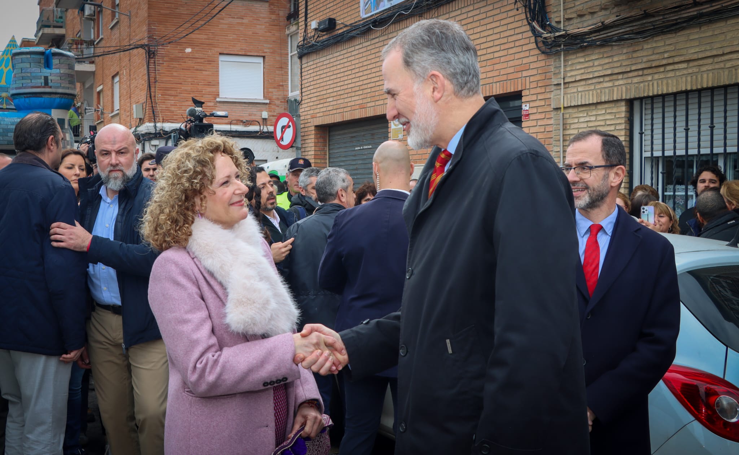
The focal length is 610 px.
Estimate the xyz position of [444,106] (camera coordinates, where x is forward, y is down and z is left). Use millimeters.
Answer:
(2000, -394, -244)

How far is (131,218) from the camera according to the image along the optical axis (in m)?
3.85

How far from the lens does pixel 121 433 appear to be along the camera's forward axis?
3889mm

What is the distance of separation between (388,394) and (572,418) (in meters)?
2.92

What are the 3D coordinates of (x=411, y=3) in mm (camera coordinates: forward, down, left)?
(10891, -3993, -756)

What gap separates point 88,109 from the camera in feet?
84.1

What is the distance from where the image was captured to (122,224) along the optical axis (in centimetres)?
386

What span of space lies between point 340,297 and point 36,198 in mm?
2293

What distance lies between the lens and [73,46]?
86.6ft

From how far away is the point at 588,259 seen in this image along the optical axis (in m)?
2.90

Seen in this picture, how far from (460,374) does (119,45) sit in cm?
2296

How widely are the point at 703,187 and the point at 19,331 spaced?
642 centimetres

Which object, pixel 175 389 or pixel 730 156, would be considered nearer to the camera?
pixel 175 389

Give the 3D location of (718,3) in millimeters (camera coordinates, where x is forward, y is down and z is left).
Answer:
(6570, -2413, -3750)

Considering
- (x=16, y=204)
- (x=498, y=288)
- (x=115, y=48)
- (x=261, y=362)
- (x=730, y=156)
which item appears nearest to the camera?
(x=498, y=288)

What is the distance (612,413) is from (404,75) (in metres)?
1.59

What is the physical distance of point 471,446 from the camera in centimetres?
177

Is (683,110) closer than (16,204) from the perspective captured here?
No

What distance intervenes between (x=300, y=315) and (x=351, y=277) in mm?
996

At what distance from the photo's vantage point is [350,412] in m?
3.92

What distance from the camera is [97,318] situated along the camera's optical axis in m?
3.95

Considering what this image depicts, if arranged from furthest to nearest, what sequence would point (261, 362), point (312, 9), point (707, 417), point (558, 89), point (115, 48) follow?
1. point (115, 48)
2. point (312, 9)
3. point (558, 89)
4. point (707, 417)
5. point (261, 362)

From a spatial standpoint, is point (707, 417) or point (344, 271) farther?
point (344, 271)
